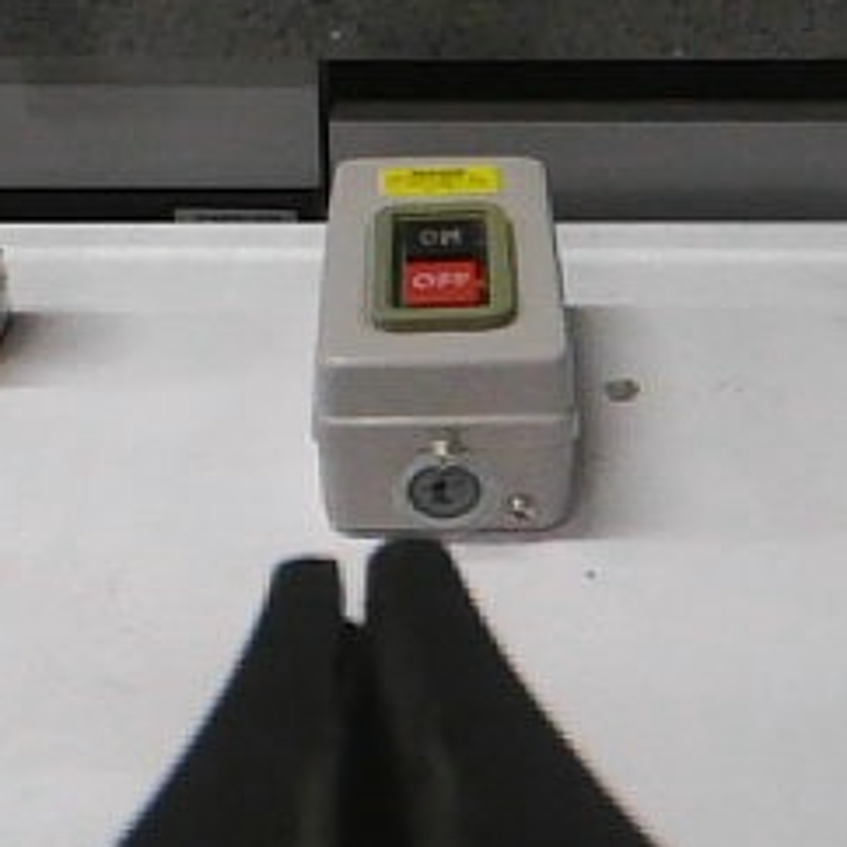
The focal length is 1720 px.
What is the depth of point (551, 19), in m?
0.488
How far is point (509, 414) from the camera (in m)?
0.378
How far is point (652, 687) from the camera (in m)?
0.355
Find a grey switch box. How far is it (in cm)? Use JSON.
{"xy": [446, 425], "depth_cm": 37.9}
